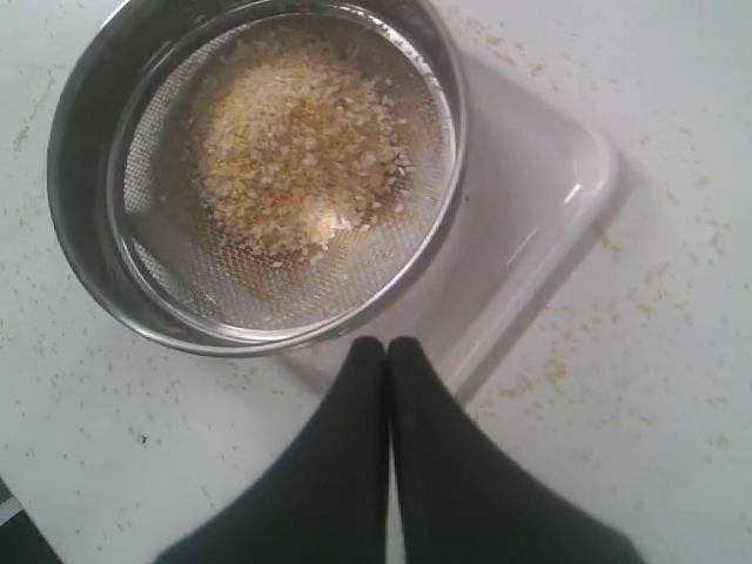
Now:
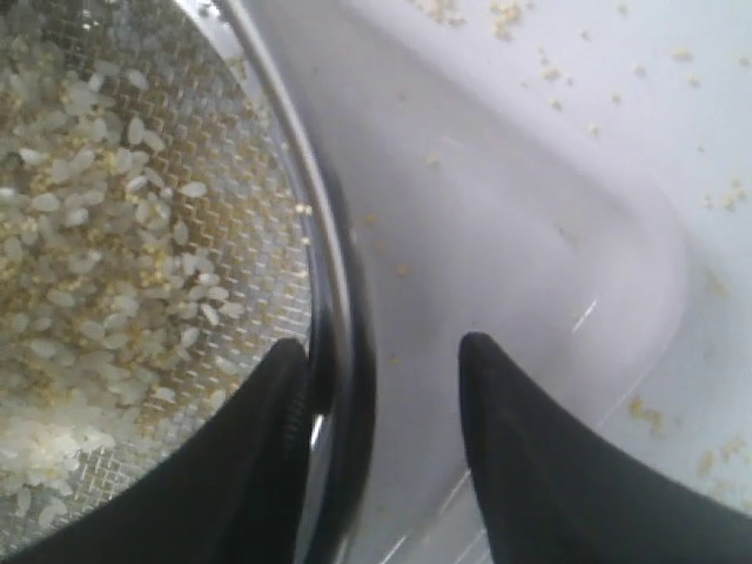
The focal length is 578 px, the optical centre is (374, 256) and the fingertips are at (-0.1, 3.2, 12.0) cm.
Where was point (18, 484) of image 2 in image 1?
[306, 241]
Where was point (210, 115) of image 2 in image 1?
[413, 100]
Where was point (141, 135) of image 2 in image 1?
[386, 101]
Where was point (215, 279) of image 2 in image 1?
[406, 156]
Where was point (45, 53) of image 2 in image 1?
[357, 71]
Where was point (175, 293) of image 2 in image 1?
[389, 160]
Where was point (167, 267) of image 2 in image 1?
[388, 149]
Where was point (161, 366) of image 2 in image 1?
[377, 192]
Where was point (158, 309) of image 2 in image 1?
[380, 166]
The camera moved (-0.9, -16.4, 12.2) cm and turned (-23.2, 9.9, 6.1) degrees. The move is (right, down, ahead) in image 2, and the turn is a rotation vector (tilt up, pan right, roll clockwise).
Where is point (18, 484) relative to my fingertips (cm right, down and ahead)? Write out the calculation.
Match in image 1: (306, 241)
Lens distortion: small
Corrected for the turn = (306, 241) rotated by (23.2, -9.9, -6.1) degrees = (173, -1)
Parallax in y = -1 - 484 = -485 px
Pixels from centre = -1 - 256 = -257 px
Depth = (focal length · move down - pixels from centre · move ahead) / parallax = (578 · (-16.4) - (-257) · 12.2) / (-485) = (-9479.2 - (-3135.4)) / (-485) = -6343.8 / (-485) = 13.1 cm
Right of the camera = (x - centre x) · depth / focal length = (18 - 374) · 13.1 / 578 = -8.1 cm
Down from the camera = (y - centre y) · depth / focal length = (484 - 256) · 13.1 / 578 = 5.2 cm
Offset = (right, down, depth) - fingertips = (-8.1, 5.2, 13.1) - (-0.1, 3.2, 12.0) = (-8.0, 2.0, 1.1) cm
If I closed now, would that point be between the fingertips? no
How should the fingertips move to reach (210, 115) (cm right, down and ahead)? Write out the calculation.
Match in image 1: (413, 100)
Lens distortion: small
Corrected for the turn = (413, 100) rotated by (23.2, -9.9, -6.1) degrees = (273, -201)
Parallax in y = -201 - 115 = -316 px
Pixels from centre = -201 - 256 = -457 px
Depth = (focal length · move down - pixels from centre · move ahead) / parallax = (578 · (-16.4) - (-457) · 12.2) / (-316) = (-9479.2 - (-5575.4)) / (-316) = -3903.8 / (-316) = 12.4 cm
Right of the camera = (x - centre x) · depth / focal length = (210 - 374) · 12.4 / 578 = -3.5 cm
Down from the camera = (y - centre y) · depth / focal length = (115 - 256) · 12.4 / 578 = -3.0 cm
Offset = (right, down, depth) - fingertips = (-3.5, -3.0, 12.4) - (-0.1, 3.2, 12.0) = (-3.4, -6.2, 0.4) cm
If I closed now, would that point be between the fingertips? no
